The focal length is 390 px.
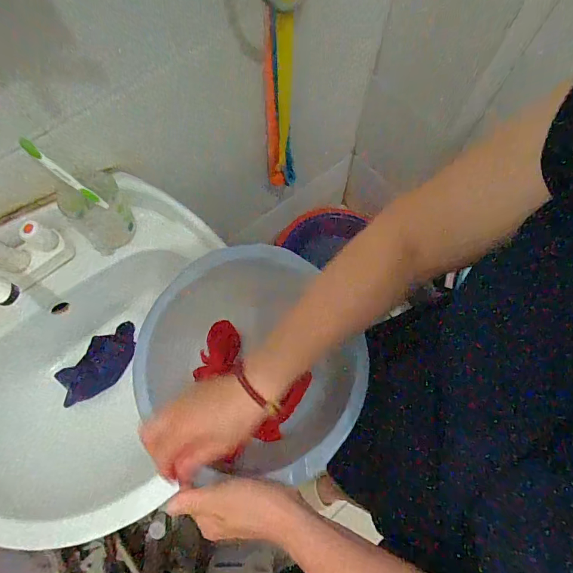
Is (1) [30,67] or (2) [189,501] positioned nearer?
(2) [189,501]

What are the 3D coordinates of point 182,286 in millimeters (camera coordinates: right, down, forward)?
(-129, 0, 478)

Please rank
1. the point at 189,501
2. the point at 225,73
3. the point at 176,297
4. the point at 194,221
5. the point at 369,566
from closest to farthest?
the point at 369,566 → the point at 189,501 → the point at 176,297 → the point at 194,221 → the point at 225,73

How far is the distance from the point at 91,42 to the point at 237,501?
0.60 metres

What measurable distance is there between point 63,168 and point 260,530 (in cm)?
51.1

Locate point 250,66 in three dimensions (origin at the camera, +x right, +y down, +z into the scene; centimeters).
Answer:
(-6.4, -39.1, 68.6)

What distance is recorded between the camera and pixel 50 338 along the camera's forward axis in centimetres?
65.5

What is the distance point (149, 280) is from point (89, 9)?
1.284 ft

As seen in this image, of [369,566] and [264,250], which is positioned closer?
[369,566]

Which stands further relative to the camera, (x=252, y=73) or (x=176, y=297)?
(x=252, y=73)

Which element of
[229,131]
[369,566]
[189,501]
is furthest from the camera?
[229,131]

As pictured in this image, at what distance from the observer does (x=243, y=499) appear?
361 mm

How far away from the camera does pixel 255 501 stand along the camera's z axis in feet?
1.18

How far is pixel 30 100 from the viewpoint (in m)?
0.51

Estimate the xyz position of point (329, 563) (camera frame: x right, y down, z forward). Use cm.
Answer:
(3.6, 23.4, 32.6)

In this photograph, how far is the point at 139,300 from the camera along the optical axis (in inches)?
27.61

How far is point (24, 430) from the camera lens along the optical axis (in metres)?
0.60

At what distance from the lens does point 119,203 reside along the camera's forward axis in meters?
0.60

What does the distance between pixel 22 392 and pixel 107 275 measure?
0.23 metres

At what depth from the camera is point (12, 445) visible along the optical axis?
1.919 feet

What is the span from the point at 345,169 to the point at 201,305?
0.55 metres

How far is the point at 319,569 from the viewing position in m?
0.33

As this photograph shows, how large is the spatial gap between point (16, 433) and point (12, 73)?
20.12 inches
